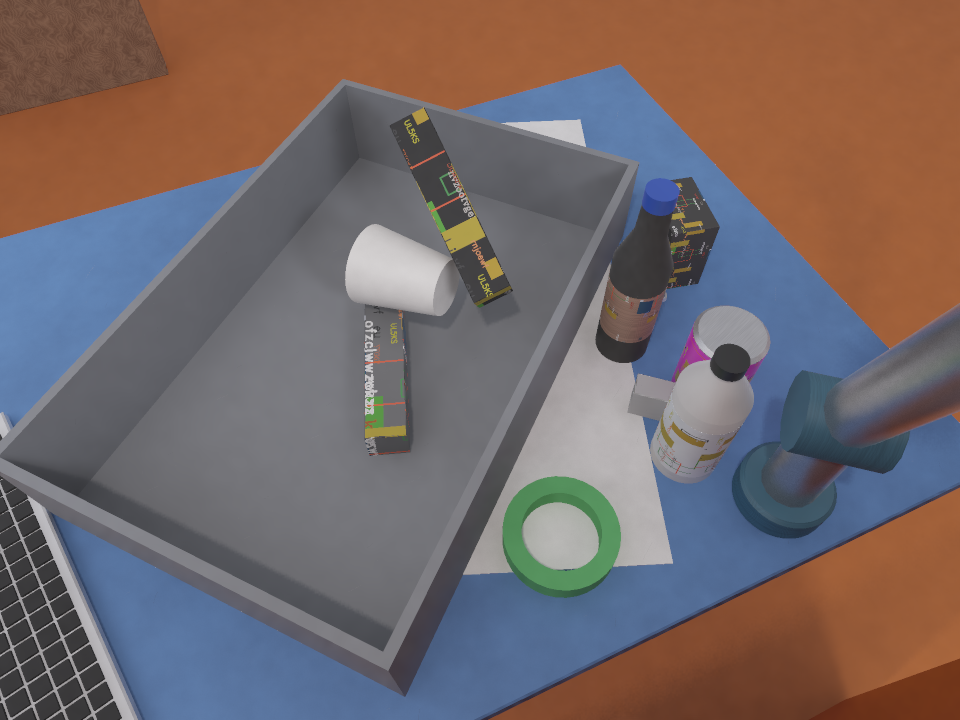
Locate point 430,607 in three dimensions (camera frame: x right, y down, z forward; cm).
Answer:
(-4.0, 20.1, 56.0)

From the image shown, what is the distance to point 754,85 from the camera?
211.3 cm

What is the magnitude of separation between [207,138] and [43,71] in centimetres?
53.1

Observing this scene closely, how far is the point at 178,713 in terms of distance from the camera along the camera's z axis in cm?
59.0

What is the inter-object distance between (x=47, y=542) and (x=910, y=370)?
736mm

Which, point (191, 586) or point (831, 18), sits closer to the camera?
point (191, 586)

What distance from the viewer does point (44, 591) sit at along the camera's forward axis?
0.635 m

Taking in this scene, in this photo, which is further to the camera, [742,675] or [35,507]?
[742,675]

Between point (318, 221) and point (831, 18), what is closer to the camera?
point (318, 221)

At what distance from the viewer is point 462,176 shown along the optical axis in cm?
92.6

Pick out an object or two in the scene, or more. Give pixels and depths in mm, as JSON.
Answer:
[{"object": "block", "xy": [650, 396], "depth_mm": 711}, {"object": "bottle", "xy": [638, 277], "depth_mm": 668}]

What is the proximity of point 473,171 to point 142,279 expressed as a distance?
0.443 meters

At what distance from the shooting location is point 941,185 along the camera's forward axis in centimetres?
185.6

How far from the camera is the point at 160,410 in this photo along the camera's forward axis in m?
0.755

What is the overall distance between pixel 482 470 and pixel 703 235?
1.287ft

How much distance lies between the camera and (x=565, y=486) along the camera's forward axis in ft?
2.216

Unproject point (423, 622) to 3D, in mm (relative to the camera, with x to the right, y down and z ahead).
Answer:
(-45, 211, 555)

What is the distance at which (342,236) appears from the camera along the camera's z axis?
89.9 cm
